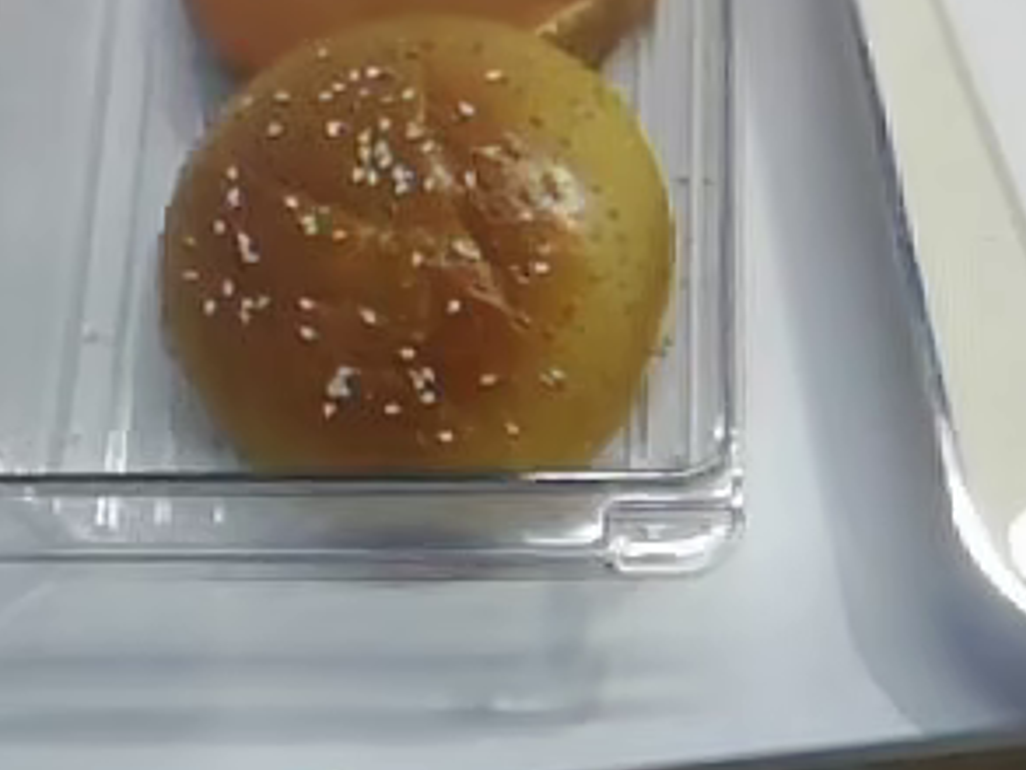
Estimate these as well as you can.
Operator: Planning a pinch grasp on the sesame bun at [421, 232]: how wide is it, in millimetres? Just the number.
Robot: 88
